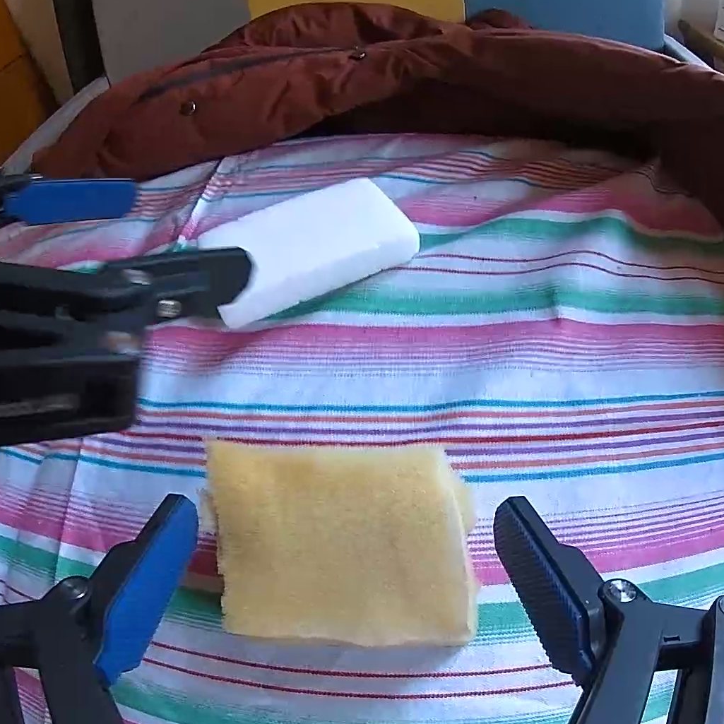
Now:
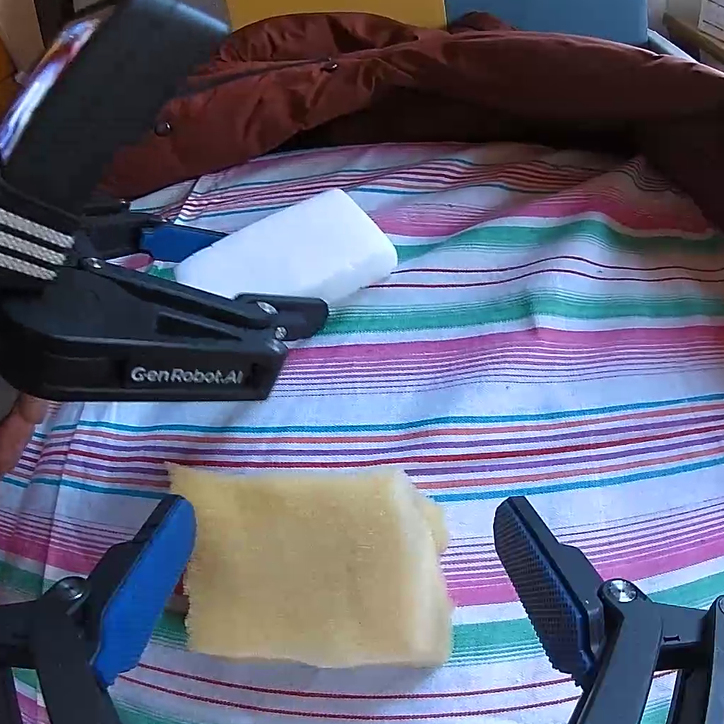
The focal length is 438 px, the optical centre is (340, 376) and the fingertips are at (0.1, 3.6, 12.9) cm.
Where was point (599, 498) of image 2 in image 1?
[616, 484]
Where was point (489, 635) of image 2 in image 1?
[513, 614]
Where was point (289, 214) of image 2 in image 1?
[315, 197]
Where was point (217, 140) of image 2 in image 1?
[242, 121]
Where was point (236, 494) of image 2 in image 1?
[272, 473]
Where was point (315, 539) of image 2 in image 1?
[353, 518]
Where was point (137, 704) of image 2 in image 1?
[155, 686]
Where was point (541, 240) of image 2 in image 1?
[562, 234]
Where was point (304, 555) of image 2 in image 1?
[341, 534]
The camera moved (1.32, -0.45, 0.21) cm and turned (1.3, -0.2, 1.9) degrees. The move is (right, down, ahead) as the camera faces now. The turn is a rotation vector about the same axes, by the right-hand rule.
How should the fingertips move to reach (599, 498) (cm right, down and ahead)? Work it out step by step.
Match in image 1: (616, 484)
Lens distortion: too large to triangulate
Estimated depth ≈ 14.5 cm
Right of the camera ≈ 10.2 cm
Down from the camera ≈ 4.8 cm
From the fingertips = (right, down, depth) - fingertips = (10.2, 4.8, 14.5) - (0.1, 3.6, 12.9) = (10.1, 1.2, 1.6) cm
If I closed now, would that point be between the fingertips? no
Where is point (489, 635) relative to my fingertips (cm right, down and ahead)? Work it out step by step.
Match in image 1: (513, 614)
Lens distortion: too large to triangulate
Estimated depth ≈ 12.8 cm
Right of the camera ≈ 5.3 cm
Down from the camera ≈ 9.1 cm
From the fingertips = (right, down, depth) - fingertips = (5.3, 9.1, 12.8) - (0.1, 3.6, 12.9) = (5.2, 5.5, -0.1) cm
If I closed now, would that point be between the fingertips? no
